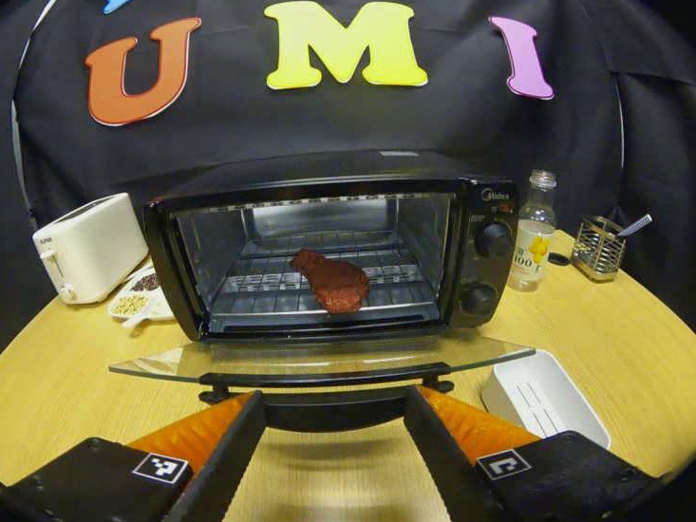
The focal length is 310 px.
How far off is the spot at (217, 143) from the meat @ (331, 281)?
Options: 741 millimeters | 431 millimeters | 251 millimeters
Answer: 431 millimeters
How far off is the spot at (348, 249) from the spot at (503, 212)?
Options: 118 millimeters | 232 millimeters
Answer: 232 millimeters
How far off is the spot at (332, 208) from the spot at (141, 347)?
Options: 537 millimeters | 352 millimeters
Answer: 352 millimeters
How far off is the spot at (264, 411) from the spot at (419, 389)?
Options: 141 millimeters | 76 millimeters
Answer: 76 millimeters
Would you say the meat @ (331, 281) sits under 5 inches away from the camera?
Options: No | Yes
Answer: No
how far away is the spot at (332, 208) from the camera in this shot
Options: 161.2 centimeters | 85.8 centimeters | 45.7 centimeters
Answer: 45.7 centimeters
